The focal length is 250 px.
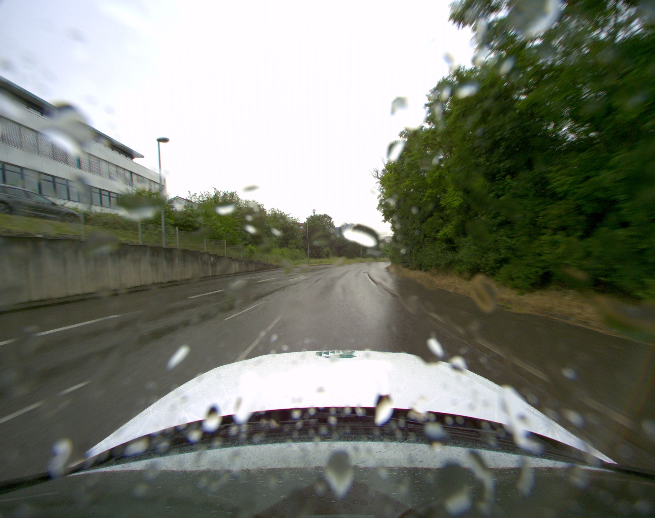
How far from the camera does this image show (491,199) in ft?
28.1

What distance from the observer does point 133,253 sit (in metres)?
11.8

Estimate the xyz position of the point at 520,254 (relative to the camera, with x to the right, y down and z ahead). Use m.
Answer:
(6.10, -0.09, 7.92)

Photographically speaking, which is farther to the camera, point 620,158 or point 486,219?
point 486,219

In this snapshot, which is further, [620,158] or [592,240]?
[592,240]

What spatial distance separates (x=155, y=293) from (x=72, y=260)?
13.5 feet

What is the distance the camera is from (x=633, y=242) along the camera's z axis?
14.6 ft

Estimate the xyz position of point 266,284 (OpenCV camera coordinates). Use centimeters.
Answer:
(-368, 153, 1382)

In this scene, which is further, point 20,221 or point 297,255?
point 297,255

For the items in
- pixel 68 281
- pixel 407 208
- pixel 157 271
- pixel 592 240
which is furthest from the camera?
pixel 407 208

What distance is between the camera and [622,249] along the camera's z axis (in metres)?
4.55

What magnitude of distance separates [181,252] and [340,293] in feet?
34.8

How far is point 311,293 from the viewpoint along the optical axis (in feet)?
34.8

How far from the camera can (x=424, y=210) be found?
583 inches

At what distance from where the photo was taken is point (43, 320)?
8351mm

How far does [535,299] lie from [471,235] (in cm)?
376

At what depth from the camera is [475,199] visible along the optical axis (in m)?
9.42

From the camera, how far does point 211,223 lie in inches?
844

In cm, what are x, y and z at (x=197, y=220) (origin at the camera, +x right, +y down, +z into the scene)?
(-1130, -302, 2055)

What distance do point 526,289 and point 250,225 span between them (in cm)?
3187

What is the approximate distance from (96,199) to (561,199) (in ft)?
136

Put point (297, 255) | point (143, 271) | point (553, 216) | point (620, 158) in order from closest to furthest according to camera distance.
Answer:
point (620, 158) < point (553, 216) < point (143, 271) < point (297, 255)

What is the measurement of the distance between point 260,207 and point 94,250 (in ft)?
84.7
